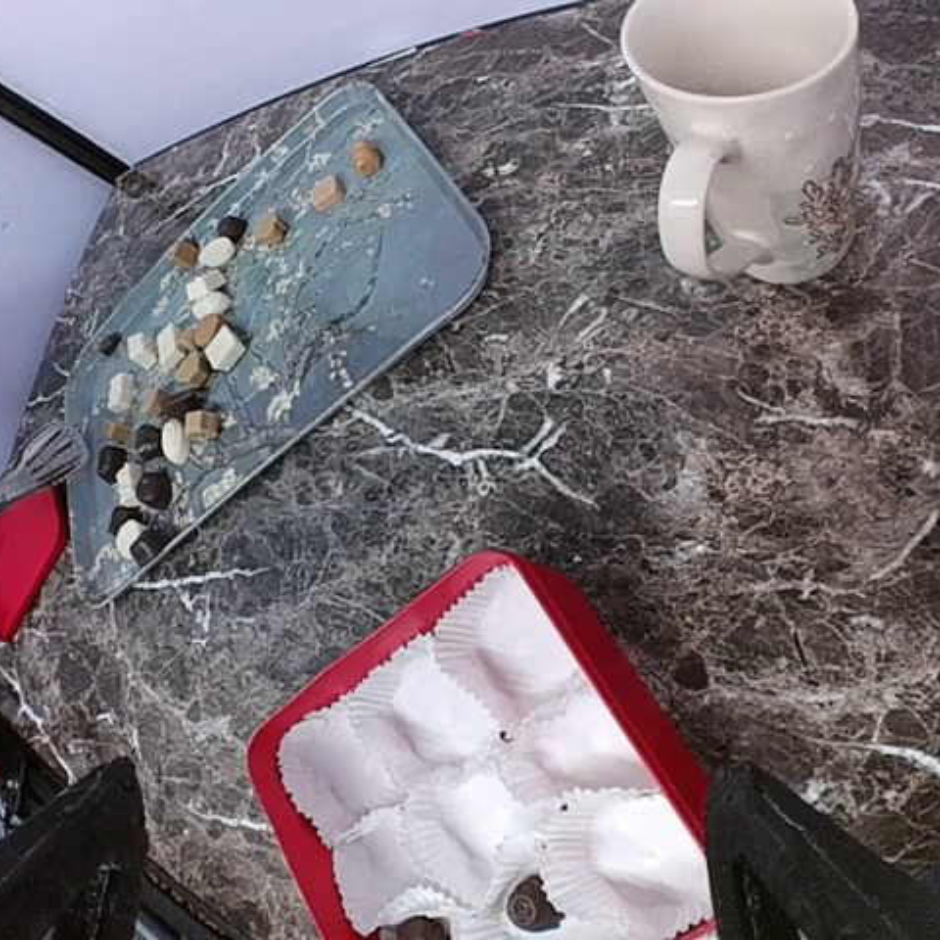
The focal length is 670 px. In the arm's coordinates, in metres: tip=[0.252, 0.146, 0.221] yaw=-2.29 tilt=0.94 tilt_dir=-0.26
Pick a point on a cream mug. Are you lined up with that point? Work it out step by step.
Cream mug: pixel (747, 79)
Going straight down, the gripper lands at: (664, 742)
Gap right in the picture ≈ 0.093 m
Gap up in the picture ≈ 0.264 m
Picture right, in the arm's axes = (cos(yaw), sin(yaw)) = (cos(-2.29), sin(-2.29)) = (-0.659, -0.752)
Picture up, in the arm's axes = (-sin(yaw), cos(yaw)) = (0.752, -0.659)
Move = gap right * picture right + gap up * picture up = 0.093 * (-0.659, -0.752) + 0.264 * (0.752, -0.659) = (0.137, -0.244) m
New position = tip + move = (0.252, 0.146) + (0.137, -0.244) = (0.389, -0.098) m
Length of the move = sqrt(0.137^2 + (-0.244)^2) = 0.280 m
Lined up (within 0.02 m)? 0.280 >= 0.02, so no
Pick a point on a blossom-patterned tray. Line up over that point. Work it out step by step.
Blossom-patterned tray: pixel (365, 279)
Going straight down, the gripper lands at: (664, 742)
Gap right in the picture ≈ -0.174 m
Gap up in the picture ≈ 0.299 m
Picture right, in the arm's axes = (cos(yaw), sin(yaw)) = (cos(-2.29), sin(-2.29)) = (-0.659, -0.752)
Picture up, in the arm's axes = (-sin(yaw), cos(yaw)) = (0.752, -0.659)
Move = gap right * picture right + gap up * picture up = -0.174 * (-0.659, -0.752) + 0.299 * (0.752, -0.659) = (0.340, -0.066) m
New position = tip + move = (0.252, 0.146) + (0.340, -0.066) = (0.592, 0.080) m
Length of the move = sqrt(0.340^2 + (-0.066)^2) = 0.346 m
Already lined up (within 0.02 m)? 0.346 >= 0.02, so no
